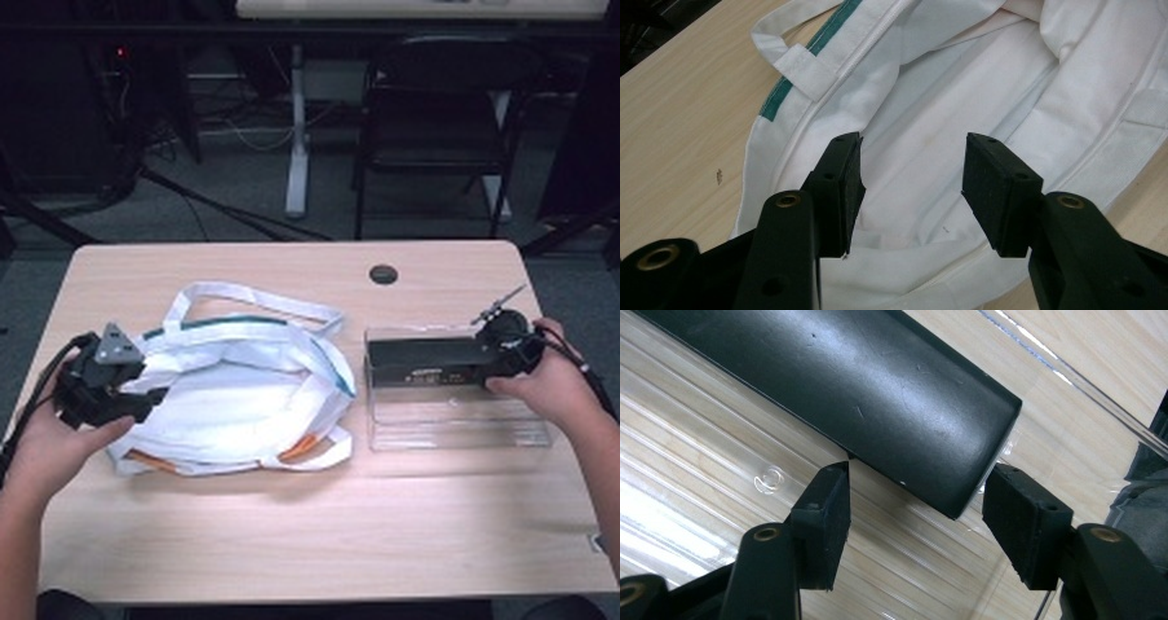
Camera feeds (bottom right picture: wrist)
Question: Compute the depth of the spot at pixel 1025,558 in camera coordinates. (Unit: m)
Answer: 0.076 m

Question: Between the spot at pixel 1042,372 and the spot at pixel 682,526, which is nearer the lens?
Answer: the spot at pixel 682,526

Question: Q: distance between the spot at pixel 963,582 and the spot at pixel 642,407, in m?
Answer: 0.178 m

